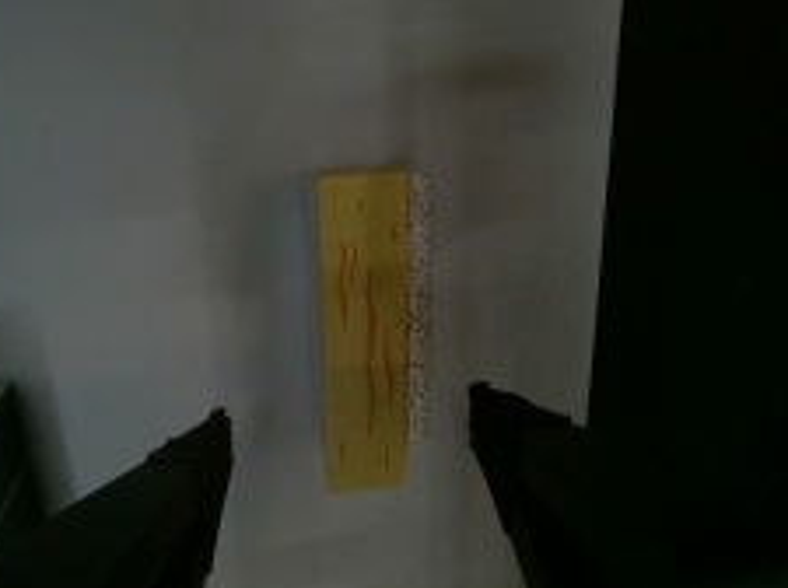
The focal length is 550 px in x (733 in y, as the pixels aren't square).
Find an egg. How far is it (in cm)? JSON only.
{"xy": [369, 323], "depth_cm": 16.4}
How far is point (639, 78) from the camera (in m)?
0.189
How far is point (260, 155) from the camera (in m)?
0.171
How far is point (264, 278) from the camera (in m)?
0.181
